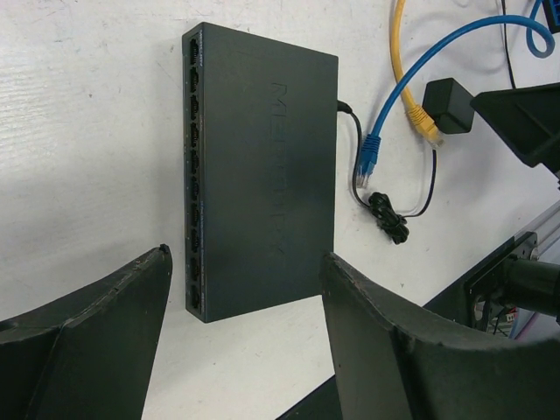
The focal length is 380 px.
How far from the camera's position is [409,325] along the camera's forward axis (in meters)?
0.077

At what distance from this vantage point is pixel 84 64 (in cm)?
17.7

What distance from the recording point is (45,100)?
0.169 metres

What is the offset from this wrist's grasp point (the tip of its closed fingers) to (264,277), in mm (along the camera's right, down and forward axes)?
(5, 22, 79)

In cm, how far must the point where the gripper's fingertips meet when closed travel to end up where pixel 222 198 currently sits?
6.4

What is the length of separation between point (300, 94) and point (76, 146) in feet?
0.428

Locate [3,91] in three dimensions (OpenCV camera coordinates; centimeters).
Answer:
(-12.1, -5.2, 15.8)

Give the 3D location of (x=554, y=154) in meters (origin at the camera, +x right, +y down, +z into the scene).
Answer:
(0.199, -0.040, 0.286)

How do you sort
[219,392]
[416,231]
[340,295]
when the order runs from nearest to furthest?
1. [340,295]
2. [219,392]
3. [416,231]

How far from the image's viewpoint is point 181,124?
212 millimetres

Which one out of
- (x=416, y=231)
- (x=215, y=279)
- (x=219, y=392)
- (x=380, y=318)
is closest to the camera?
(x=380, y=318)

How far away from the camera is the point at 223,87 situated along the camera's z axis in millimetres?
200

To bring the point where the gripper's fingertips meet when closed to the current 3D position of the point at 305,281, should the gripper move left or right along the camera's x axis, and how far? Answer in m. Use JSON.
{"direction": "right", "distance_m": 0.031}

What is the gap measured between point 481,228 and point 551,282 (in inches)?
3.75

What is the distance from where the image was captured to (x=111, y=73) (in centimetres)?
18.6

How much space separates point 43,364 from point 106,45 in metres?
0.169

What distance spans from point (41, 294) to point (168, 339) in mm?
75

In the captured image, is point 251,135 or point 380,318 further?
point 251,135

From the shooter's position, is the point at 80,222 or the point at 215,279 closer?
the point at 80,222

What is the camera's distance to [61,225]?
177mm

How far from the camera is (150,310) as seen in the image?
0.400 ft

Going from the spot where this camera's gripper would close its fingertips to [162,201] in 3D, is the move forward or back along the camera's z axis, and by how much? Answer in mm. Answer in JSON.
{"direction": "forward", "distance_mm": 60}

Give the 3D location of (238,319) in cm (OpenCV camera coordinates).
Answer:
(-2.8, 7.3, 25.0)

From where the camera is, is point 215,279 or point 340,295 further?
point 215,279

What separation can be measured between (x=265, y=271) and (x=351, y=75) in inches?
6.65

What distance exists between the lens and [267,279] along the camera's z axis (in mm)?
229

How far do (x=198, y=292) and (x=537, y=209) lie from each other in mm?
557
